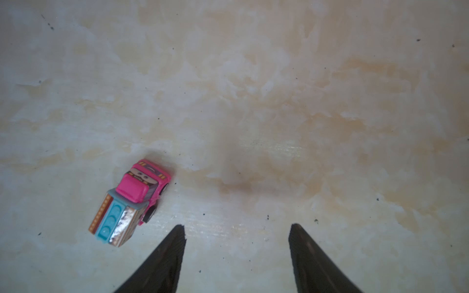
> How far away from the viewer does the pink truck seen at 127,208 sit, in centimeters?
It's about 11.4 centimeters away.
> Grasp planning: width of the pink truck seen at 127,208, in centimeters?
Maybe 3.8 centimeters.
